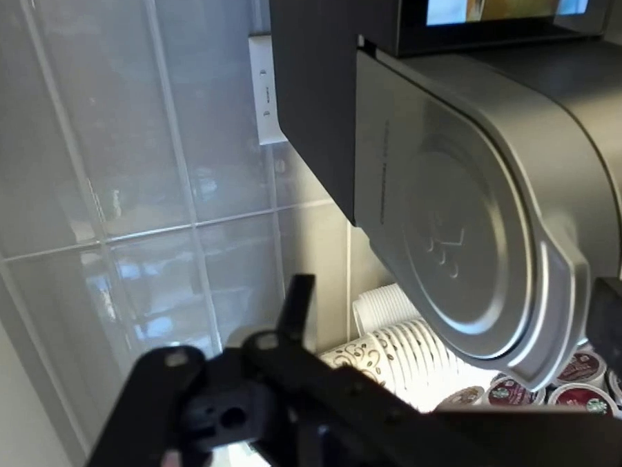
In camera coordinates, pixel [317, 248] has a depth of 72.3 centimeters.
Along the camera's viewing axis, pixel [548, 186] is 16.3 centimeters out.
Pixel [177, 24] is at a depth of 51.1 centimeters.
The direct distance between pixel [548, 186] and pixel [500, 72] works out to 7.5 centimeters.
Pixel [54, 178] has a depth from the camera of 55.3 centimeters.
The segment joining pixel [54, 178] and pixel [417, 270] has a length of 44.7 centimeters.
